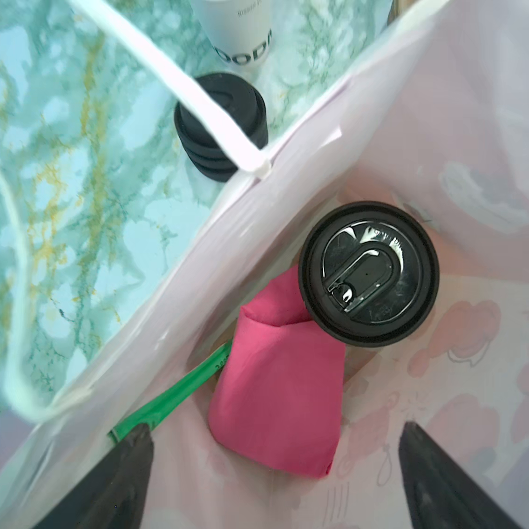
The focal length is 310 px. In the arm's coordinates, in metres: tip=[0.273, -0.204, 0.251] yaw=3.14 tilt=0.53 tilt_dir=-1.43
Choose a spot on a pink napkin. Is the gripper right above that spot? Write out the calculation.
Pink napkin: pixel (274, 414)
Going straight down, the gripper lands at: (284, 350)
Error right in the picture ≈ -0.009 m
Error up in the picture ≈ -0.047 m
Picture right, in the arm's axes = (cos(yaw), sin(yaw)) = (cos(3.14), sin(3.14)) = (-1.000, 0.002)
Picture up, in the arm's axes = (-sin(yaw), cos(yaw)) = (-0.002, -1.000)
Move = error right * picture right + error up * picture up = -0.009 * (-1.000, 0.002) + (-0.047) * (-0.002, -1.000) = (0.009, 0.047) m
New position = tip + move = (0.273, -0.204) + (0.009, 0.047) = (0.282, -0.157) m
Distance to move = sqrt(0.009^2 + 0.047^2) = 0.048 m
Lined up (within 0.02 m)? 0.048 >= 0.02, so no
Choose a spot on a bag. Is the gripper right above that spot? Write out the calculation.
Bag: pixel (476, 125)
Going straight down, the gripper lands at: (284, 350)
Error right in the picture ≈ 0.069 m
Error up in the picture ≈ 0.093 m
Picture right, in the arm's axes = (cos(yaw), sin(yaw)) = (cos(3.14), sin(3.14)) = (-1.000, 0.002)
Picture up, in the arm's axes = (-sin(yaw), cos(yaw)) = (-0.002, -1.000)
Move = error right * picture right + error up * picture up = 0.069 * (-1.000, 0.002) + 0.093 * (-0.002, -1.000) = (-0.069, -0.093) m
New position = tip + move = (0.273, -0.204) + (-0.069, -0.093) = (0.204, -0.297) m
Distance to move = sqrt((-0.069)^2 + (-0.093)^2) = 0.116 m
Lined up (within 0.02 m)? 0.116 >= 0.02, so no
